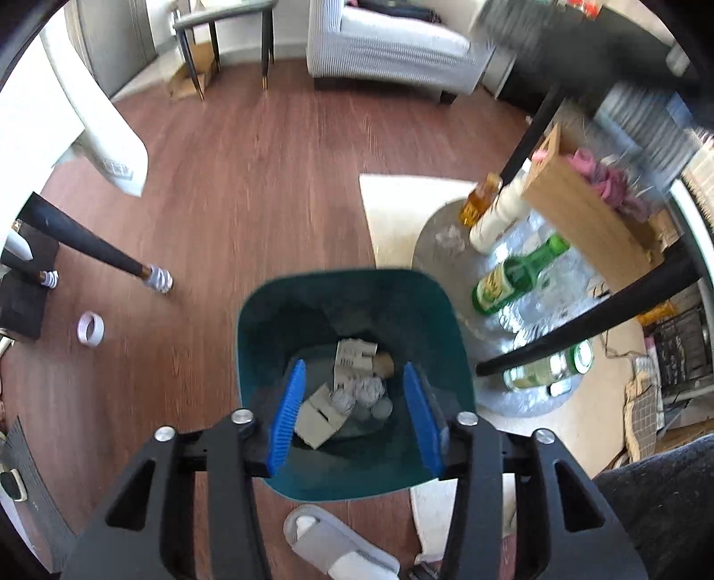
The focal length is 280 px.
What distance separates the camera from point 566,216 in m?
0.232

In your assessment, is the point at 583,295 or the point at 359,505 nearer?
the point at 583,295

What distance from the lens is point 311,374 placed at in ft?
1.638

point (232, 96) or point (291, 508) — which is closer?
point (291, 508)

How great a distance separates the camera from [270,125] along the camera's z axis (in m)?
0.769

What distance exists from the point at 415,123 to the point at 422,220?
19.03 inches

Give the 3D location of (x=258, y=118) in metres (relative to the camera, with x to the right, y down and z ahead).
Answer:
(-0.343, -0.630, 0.784)

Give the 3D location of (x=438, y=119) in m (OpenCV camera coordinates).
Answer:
(0.336, -0.704, 0.895)

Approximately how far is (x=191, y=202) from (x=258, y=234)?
0.247 metres

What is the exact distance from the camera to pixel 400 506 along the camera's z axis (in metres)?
0.419

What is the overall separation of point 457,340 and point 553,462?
0.227 meters

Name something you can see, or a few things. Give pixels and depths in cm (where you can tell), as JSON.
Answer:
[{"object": "small grey carton", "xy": [318, 417], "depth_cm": 41.8}, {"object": "slipper", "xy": [338, 549]}, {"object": "dark green trash bin", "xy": [347, 289], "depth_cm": 31.6}, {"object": "green bottle", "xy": [512, 278], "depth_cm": 34.7}, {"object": "wooden box", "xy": [590, 214]}]

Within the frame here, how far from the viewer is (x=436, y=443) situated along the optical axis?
7.0 centimetres

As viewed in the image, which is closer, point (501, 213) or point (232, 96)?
point (501, 213)

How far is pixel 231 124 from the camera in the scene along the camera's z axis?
0.763 metres

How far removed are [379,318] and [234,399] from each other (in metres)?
0.318

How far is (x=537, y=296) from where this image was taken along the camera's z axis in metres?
0.343

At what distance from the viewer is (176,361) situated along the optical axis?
475mm
